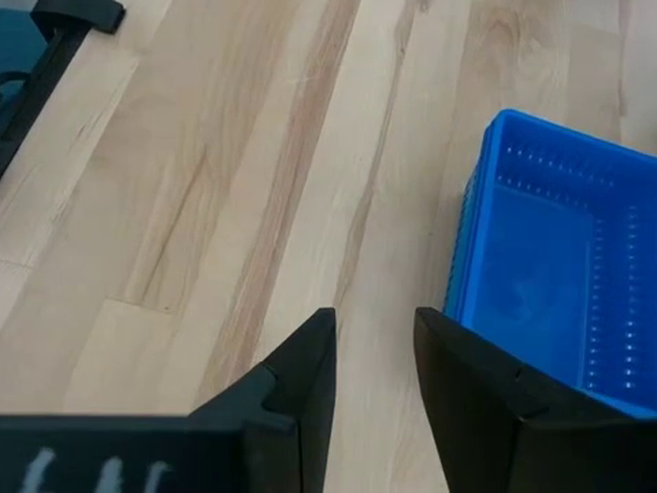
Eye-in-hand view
Quick one: depth of pixel 127,355 (inches)? Reply in plain English.
Around 9.9 inches.
So how far is pixel 92,133 from pixel 48,219 (inches)? Reply in plain English.
Straight line: 2.6 inches.
Pixel 13,22 is how far from the camera (inches)? Reply in plain English.
I'd say 21.2 inches.
hey which is further back, pixel 122,443 or pixel 394,281
Reply in plain English.
That would be pixel 394,281.
So how far away from us is pixel 48,219 in this picture (inches)? Reply in plain English.
I'd estimate 10.7 inches.
